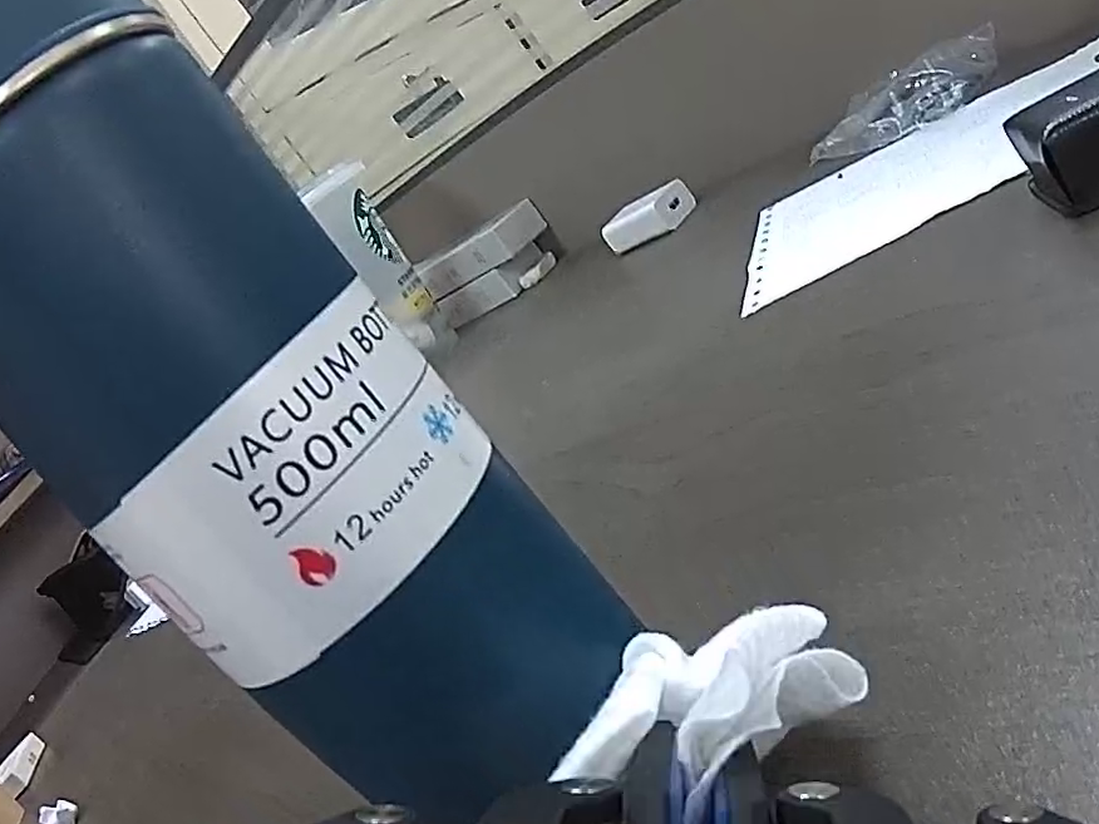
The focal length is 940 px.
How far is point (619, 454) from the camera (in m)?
0.337
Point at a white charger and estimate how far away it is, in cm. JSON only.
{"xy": [649, 220], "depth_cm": 55.3}
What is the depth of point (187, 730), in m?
0.408
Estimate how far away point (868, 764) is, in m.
0.162
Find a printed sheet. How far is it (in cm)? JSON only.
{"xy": [881, 213], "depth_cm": 36.8}
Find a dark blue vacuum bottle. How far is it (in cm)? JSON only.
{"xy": [178, 289], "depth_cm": 11.2}
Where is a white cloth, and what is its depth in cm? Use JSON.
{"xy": [755, 677], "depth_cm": 12.8}
